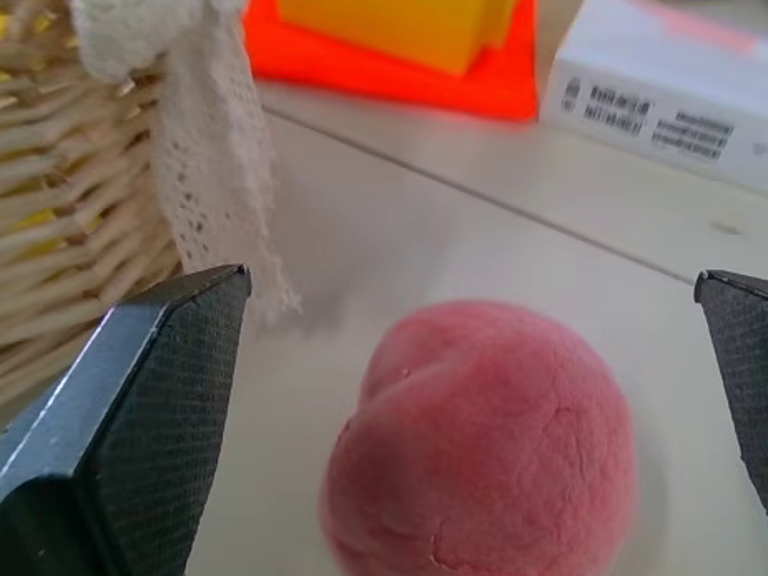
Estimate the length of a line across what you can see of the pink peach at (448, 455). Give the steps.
Real size ≈ 6.1 cm
Edge pixels: (351, 416), (627, 527)
Apparent size = √((627 − 351)² + (527 − 416)²) = 297 px
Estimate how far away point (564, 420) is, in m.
0.127
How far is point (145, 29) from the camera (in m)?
0.130
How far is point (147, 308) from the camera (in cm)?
7.5
